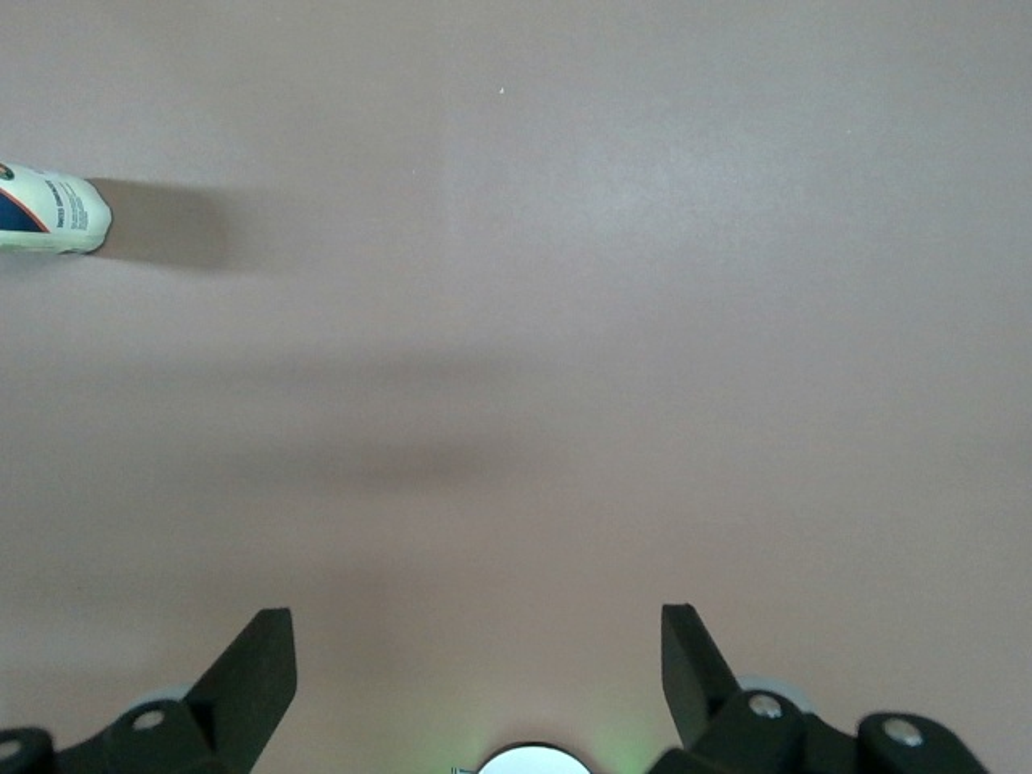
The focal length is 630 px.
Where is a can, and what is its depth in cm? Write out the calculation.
Pixel: (50, 208)
Opposite edges: (53, 250), (57, 173)
Apparent size = √((57 − 53)² + (250 − 173)²) = 77 px
Physical size ≈ 6.8 cm
Depth = focal length × physical size / apparent size = 630 × 6.8 / 77 = 55.6 cm
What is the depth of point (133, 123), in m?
0.57
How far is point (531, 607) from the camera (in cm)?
65.9
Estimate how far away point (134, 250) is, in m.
0.60
